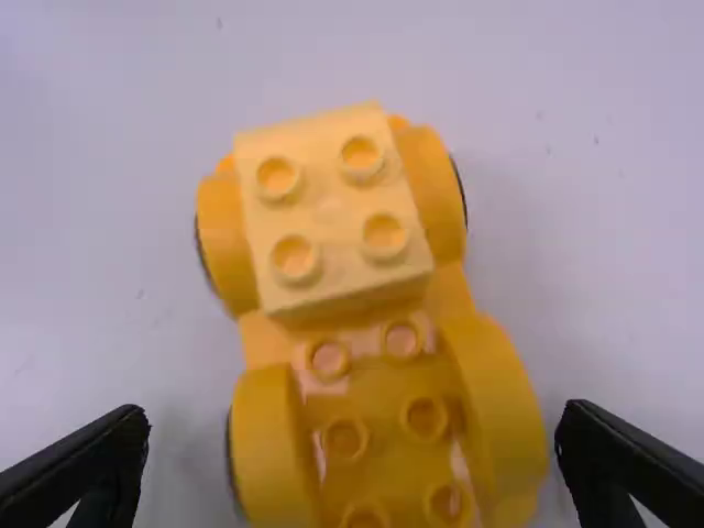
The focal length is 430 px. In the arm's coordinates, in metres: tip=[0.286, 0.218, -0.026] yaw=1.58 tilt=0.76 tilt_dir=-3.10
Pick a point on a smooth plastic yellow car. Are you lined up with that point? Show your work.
Smooth plastic yellow car: pixel (396, 380)
Going straight down, the gripper lands at: (356, 427)
Offset right in the picture: about 0.008 m
Offset up in the picture: about 0.010 m
Picture right, in the arm's axes = (cos(yaw), sin(yaw)) = (cos(1.58), sin(1.58)) = (-0.009, 1.000)
Picture up, in the arm's axes = (-sin(yaw), cos(yaw)) = (-1.000, -0.009)
Move = offset right * picture right + offset up * picture up = 0.008 * (-0.009, 1.000) + 0.010 * (-1.000, -0.009) = (-0.010, 0.008) m
New position = tip + move = (0.286, 0.218) + (-0.010, 0.008) = (0.276, 0.226) m
Length of the move = sqrt((-0.010)^2 + 0.008^2) = 0.013 m
Lined up (within 0.02 m)? 0.013 < 0.02, so yes
